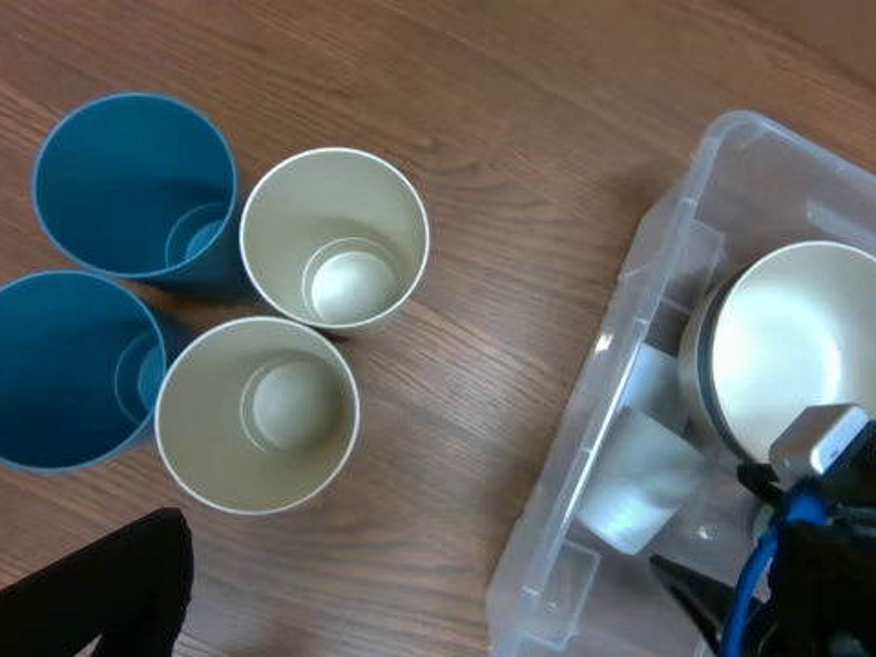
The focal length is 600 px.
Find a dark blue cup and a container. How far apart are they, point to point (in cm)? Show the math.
Dark blue cup: pixel (66, 347), depth ≈ 32.8 cm
Container: pixel (771, 192), depth ≈ 42.0 cm
Difference in the image plane ≈ 45.0 cm
Depth difference = 42.0 - 32.8 = 9.2 cm
Straight-line distance = √(difference in the image plane² + depth difference²) = √(45.0² + 9.2²) = 45.9 cm
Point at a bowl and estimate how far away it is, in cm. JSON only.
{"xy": [807, 331], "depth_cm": 47.0}
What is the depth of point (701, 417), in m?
0.420
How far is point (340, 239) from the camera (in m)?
0.440
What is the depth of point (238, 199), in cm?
28.4
